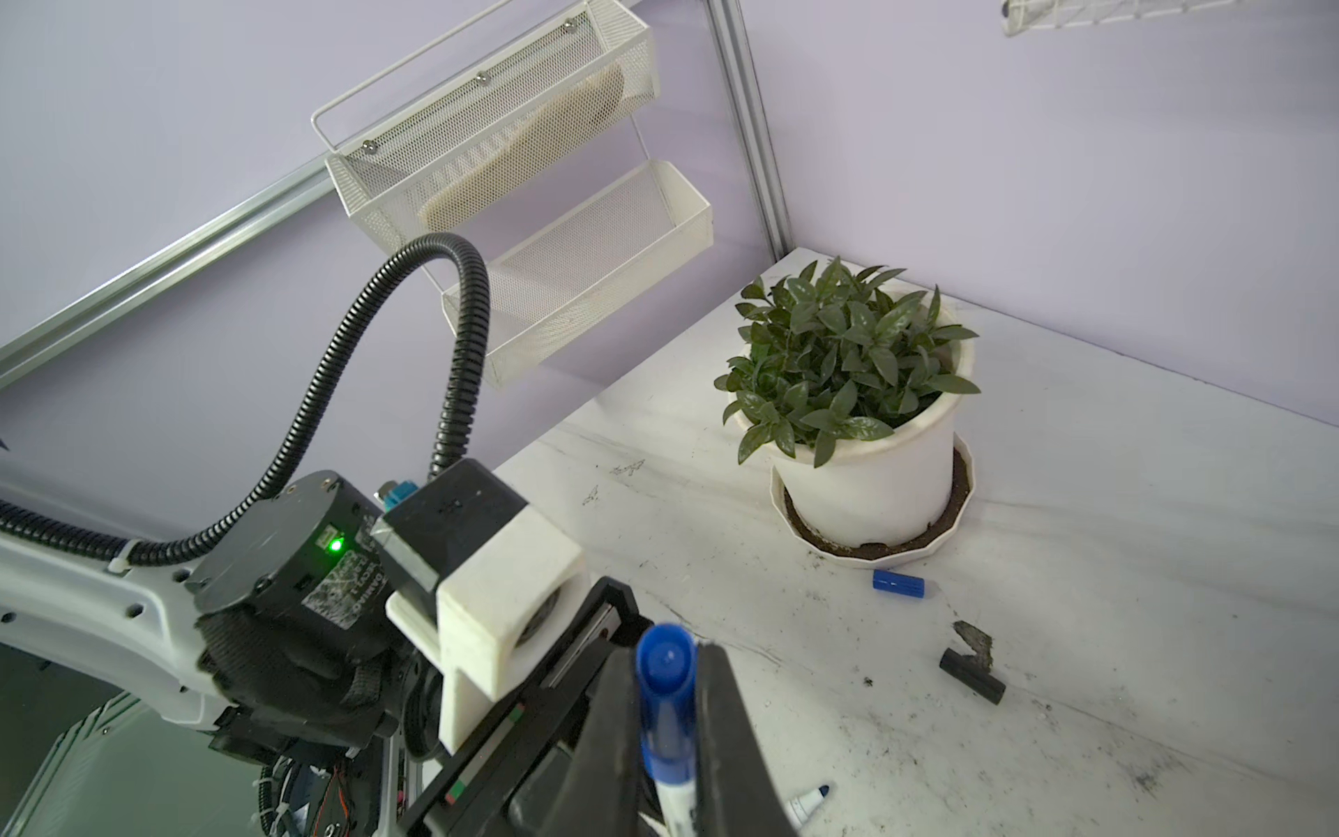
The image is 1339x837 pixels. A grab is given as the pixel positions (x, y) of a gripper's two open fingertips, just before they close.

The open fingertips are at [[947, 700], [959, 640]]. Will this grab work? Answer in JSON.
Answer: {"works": true}

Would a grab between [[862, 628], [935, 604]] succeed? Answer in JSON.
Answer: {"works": false, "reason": "misses"}

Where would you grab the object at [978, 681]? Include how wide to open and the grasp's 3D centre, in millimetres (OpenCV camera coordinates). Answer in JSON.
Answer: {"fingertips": [[960, 704], [983, 654]], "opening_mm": 34, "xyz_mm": [199, 165, 301]}

